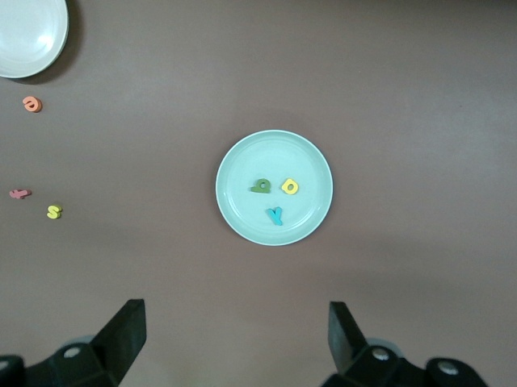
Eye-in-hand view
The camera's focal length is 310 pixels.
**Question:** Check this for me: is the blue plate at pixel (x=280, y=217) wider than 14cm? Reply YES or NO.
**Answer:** YES

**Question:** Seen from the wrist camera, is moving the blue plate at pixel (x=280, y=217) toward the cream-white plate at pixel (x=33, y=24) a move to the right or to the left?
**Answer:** left

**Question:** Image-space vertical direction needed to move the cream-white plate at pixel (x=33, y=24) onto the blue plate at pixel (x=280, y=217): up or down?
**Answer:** down

